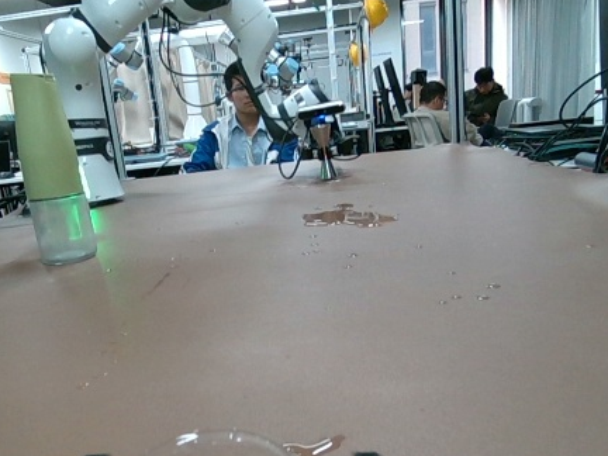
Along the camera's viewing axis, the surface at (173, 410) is 29.3 cm out.
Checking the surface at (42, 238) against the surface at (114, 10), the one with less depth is the surface at (42, 238).
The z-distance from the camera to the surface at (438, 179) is 111.0 cm.
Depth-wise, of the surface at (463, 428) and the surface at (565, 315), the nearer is the surface at (463, 428).
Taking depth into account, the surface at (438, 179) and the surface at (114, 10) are 77.8 cm apart.
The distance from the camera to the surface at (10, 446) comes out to 26.7 cm.
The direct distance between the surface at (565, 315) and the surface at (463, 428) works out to 16.3 cm.
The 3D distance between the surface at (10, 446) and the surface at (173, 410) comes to 8.6 cm.
